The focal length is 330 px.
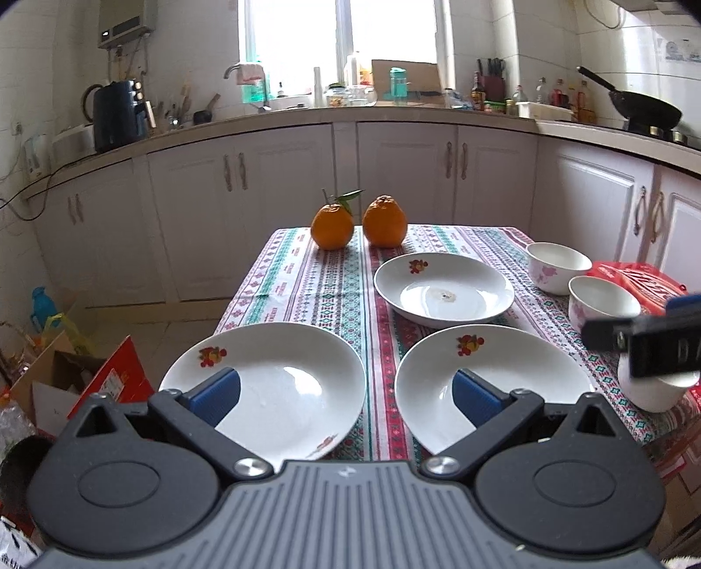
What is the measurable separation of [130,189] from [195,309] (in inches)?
24.47

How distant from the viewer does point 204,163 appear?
108.5 centimetres

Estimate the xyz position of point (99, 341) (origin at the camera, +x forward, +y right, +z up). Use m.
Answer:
(1.256, -1.222, -0.232)

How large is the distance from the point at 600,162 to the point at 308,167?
102.7 centimetres

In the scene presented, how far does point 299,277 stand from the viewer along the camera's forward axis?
50.2cm

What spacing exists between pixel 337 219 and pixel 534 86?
1378 mm

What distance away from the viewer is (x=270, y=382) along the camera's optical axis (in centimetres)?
30.0

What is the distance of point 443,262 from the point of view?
47.7cm

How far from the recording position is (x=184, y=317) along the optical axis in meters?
1.400

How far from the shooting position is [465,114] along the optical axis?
1.021 meters

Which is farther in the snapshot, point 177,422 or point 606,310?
point 606,310

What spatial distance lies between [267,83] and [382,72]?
0.561 metres

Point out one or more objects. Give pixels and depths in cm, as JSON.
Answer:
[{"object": "table", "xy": [306, 279], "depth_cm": 49.4}]

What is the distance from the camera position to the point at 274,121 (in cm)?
102.1

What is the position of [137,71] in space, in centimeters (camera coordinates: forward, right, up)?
(118.9, -114.6, 121.5)

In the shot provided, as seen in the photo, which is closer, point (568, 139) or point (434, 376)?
point (434, 376)

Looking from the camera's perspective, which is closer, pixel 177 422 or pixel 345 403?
pixel 177 422

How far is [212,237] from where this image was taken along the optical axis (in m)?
1.237
